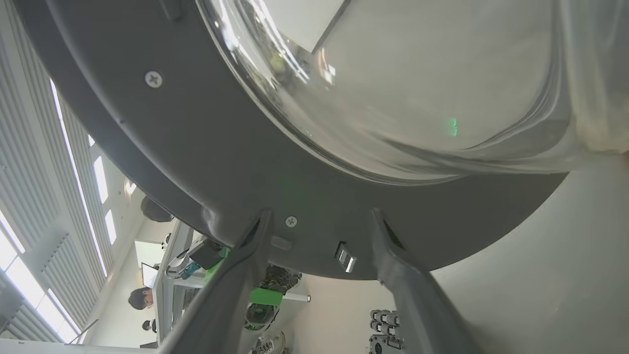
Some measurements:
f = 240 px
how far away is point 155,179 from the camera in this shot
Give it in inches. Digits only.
4.7
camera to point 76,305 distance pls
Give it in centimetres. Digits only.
263.8
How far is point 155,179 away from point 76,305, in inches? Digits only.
156.2
